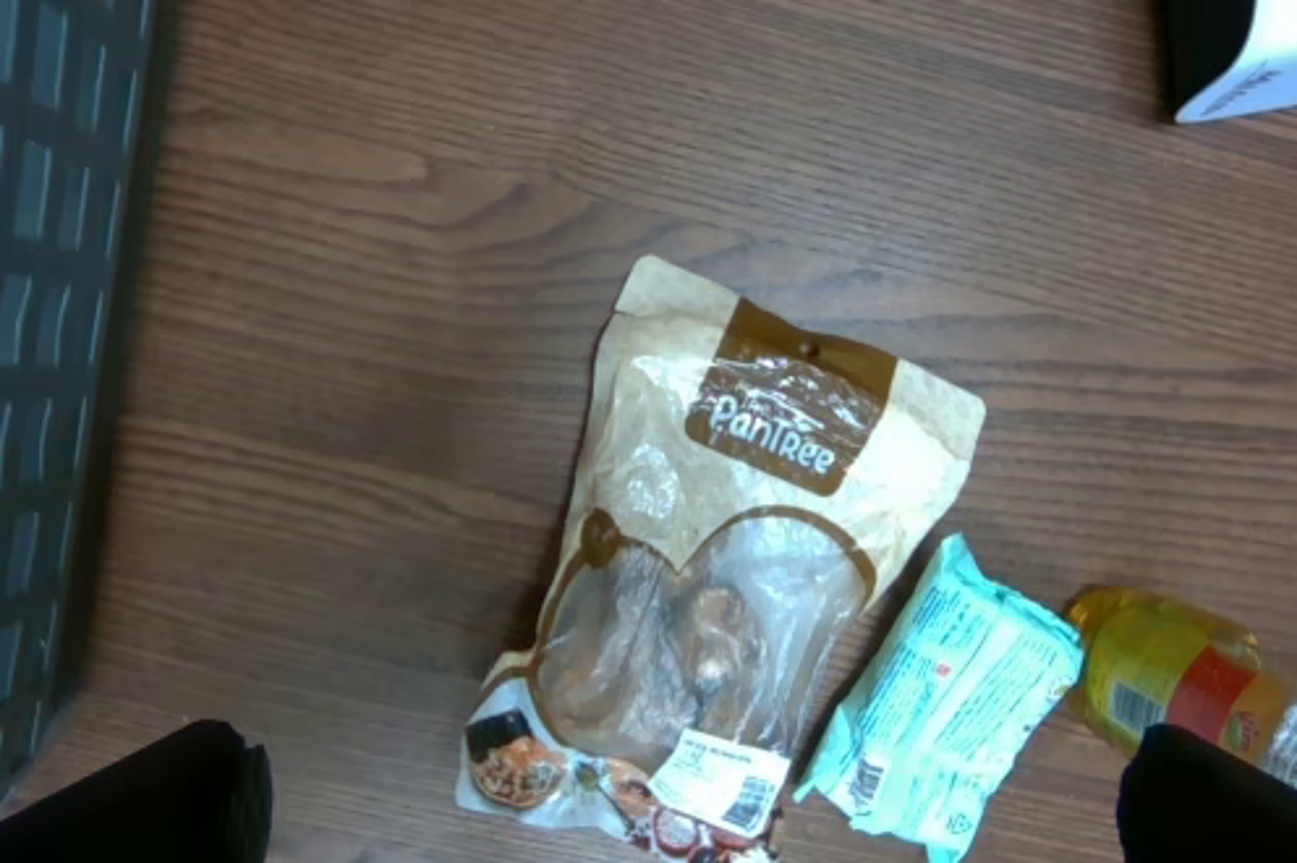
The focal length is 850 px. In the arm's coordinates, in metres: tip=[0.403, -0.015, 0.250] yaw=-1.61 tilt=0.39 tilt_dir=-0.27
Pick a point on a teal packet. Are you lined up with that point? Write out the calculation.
Teal packet: pixel (971, 670)
Spot straight below the gripper: (610, 515)
Error right in the image ~ 0.143 m
Error up in the image ~ -0.063 m
Image right, in the arm's axes = (cos(yaw), sin(yaw)) = (cos(-1.61), sin(-1.61)) = (-0.039, -0.999)
Image up, in the arm's axes = (-sin(yaw), cos(yaw)) = (0.999, -0.039)
Move = error right * image right + error up * image up = 0.143 * (-0.039, -0.999) + (-0.063) * (0.999, -0.039) = (-0.069, -0.140) m
Goal = tip + move = (0.403, -0.015) + (-0.069, -0.140) = (0.334, -0.155) m
Distance to move = sqrt((-0.069)**2 + (-0.140)**2) = 0.156 m
Lined up (within 0.02 m)? 0.156 >= 0.02, so no
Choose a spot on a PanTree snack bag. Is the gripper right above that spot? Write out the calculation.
PanTree snack bag: pixel (780, 445)
Spot straight below the gripper: (610, 515)
Error right in the image ~ 0.066 m
Error up in the image ~ 0.026 m
Image right, in the arm's axes = (cos(yaw), sin(yaw)) = (cos(-1.61), sin(-1.61)) = (-0.039, -0.999)
Image up, in the arm's axes = (-sin(yaw), cos(yaw)) = (0.999, -0.039)
Move = error right * image right + error up * image up = 0.066 * (-0.039, -0.999) + 0.026 * (0.999, -0.039) = (0.023, -0.067) m
Goal = tip + move = (0.403, -0.015) + (0.023, -0.067) = (0.426, -0.082) m
Distance to move = sqrt(0.023**2 + (-0.067)**2) = 0.071 m
Lined up (within 0.02 m)? 0.071 >= 0.02, so no
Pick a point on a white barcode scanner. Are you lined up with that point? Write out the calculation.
White barcode scanner: pixel (1264, 53)
Spot straight below the gripper: (610, 515)
Error right in the image ~ 0.227 m
Error up in the image ~ 0.165 m
Image right, in the arm's axes = (cos(yaw), sin(yaw)) = (cos(-1.61), sin(-1.61)) = (-0.039, -0.999)
Image up, in the arm's axes = (-sin(yaw), cos(yaw)) = (0.999, -0.039)
Move = error right * image right + error up * image up = 0.227 * (-0.039, -0.999) + 0.165 * (0.999, -0.039) = (0.156, -0.233) m
Goal = tip + move = (0.403, -0.015) + (0.156, -0.233) = (0.559, -0.248) m
Distance to move = sqrt(0.156**2 + (-0.233)**2) = 0.280 m
Lined up (within 0.02 m)? 0.280 >= 0.02, so no
